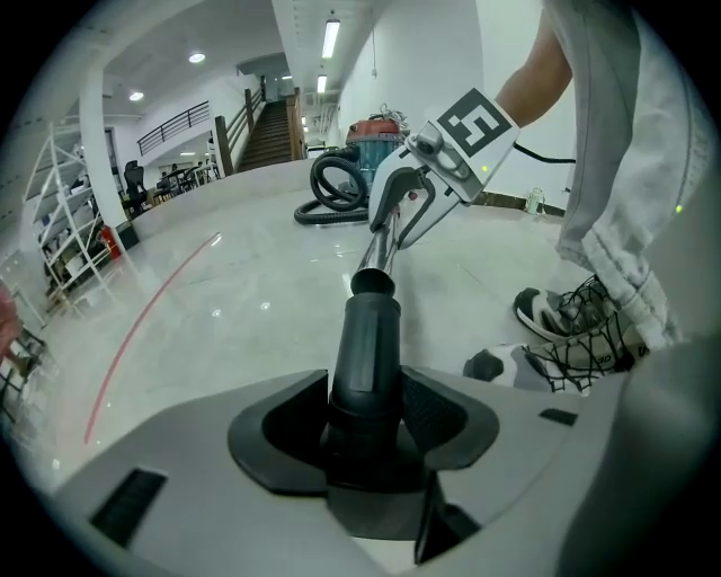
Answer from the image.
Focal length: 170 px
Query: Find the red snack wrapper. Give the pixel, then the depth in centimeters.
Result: I'd need a view that shows the red snack wrapper, and this one doesn't.
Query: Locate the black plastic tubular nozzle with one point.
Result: column 364, row 349
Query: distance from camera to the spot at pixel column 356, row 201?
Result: about 66.5 centimeters
